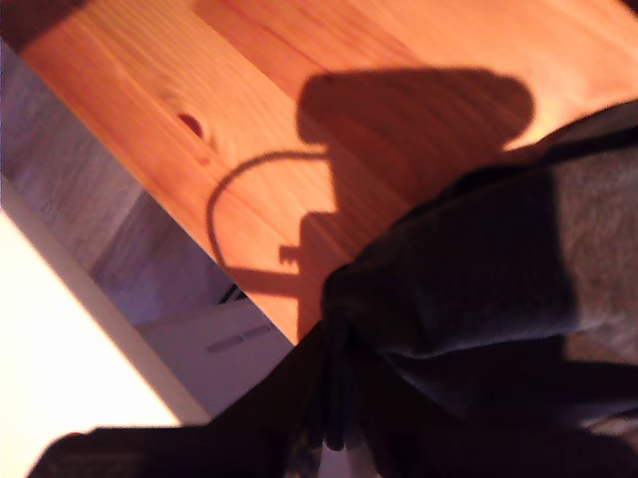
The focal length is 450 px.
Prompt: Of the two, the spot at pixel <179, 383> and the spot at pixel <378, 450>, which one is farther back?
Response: The spot at pixel <179, 383>

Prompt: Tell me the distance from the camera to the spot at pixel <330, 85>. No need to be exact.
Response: 20 cm

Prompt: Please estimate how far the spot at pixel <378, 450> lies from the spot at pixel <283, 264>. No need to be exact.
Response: 15 cm

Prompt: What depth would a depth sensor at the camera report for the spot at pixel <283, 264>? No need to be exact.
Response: 22 cm

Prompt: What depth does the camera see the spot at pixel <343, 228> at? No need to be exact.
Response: 21 cm

